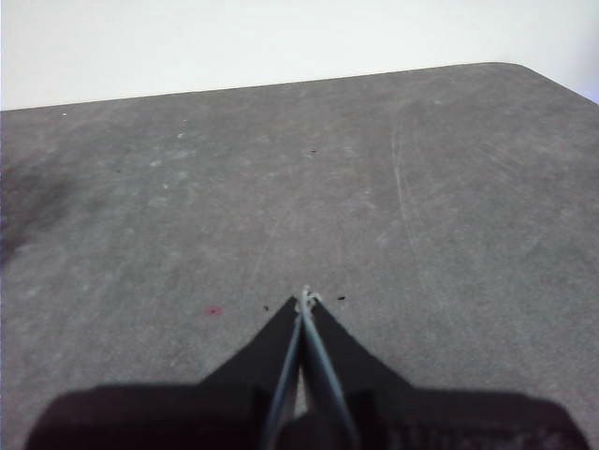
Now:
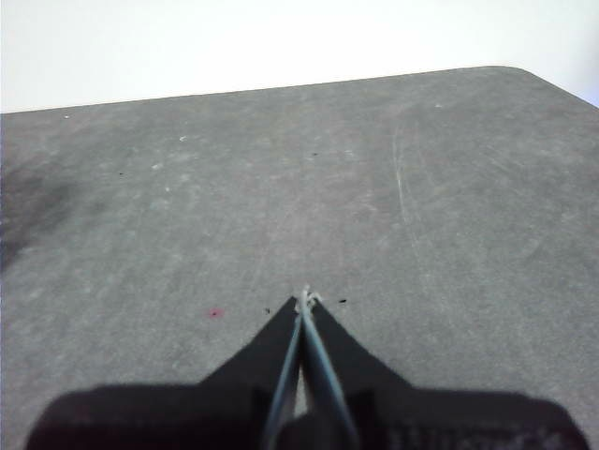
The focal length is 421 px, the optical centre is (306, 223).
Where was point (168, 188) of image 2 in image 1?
[166, 186]
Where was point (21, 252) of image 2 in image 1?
[18, 250]
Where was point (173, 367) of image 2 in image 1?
[171, 364]
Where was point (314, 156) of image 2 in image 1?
[313, 153]
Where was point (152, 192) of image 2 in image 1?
[150, 190]
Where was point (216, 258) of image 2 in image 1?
[215, 255]
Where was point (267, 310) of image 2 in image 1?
[265, 308]
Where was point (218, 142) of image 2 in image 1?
[216, 139]
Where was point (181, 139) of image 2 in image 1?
[179, 136]
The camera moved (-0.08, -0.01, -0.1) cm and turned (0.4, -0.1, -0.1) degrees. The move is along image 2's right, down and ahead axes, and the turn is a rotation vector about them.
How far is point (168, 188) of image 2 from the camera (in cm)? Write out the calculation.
Same point in image 1: (166, 186)
Lens distortion: small
Without the rotation = (166, 186) rotated by (-0.4, 0.1, 0.1) degrees = (167, 189)
Disparity in x = 167 - 168 = -1 px, too small to triangulate
Estimated depth ~ 44.5 cm
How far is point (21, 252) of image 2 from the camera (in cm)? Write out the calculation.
Same point in image 1: (18, 250)
Lens distortion: small
Without the rotation = (18, 250) rotated by (-0.4, 0.1, 0.1) degrees = (19, 252)
Disparity in x = 19 - 21 = -2 px, too small to triangulate
Estimated depth ~ 36.6 cm
